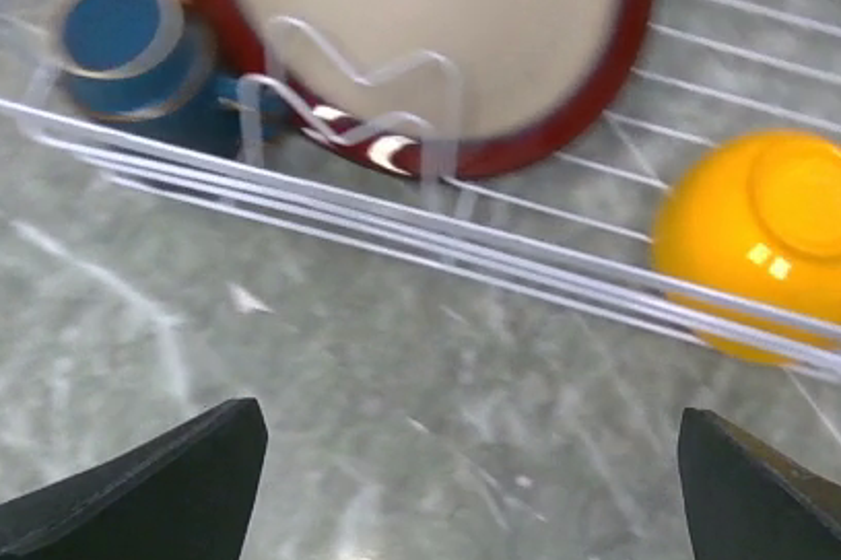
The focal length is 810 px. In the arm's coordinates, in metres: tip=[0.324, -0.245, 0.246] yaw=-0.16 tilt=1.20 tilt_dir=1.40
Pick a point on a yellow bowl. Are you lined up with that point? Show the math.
Yellow bowl: pixel (780, 221)
Spot straight below the gripper: (474, 529)
Offset right in the picture ≈ 0.123 m
Offset up in the picture ≈ 0.118 m
Picture right, in the arm's axes = (cos(yaw), sin(yaw)) = (cos(-0.16), sin(-0.16)) = (0.987, -0.159)
Picture up, in the arm's axes = (-sin(yaw), cos(yaw)) = (0.159, 0.987)
Move = offset right × picture right + offset up × picture up = 0.123 × (0.987, -0.159) + 0.118 × (0.159, 0.987) = (0.140, 0.097) m
Goal = tip + move = (0.324, -0.245) + (0.140, 0.097) = (0.464, -0.148) m
Length of the move = √(0.140² + 0.097²) = 0.170 m
Lined up (within 0.02 m)? 0.170 ≥ 0.02, so no
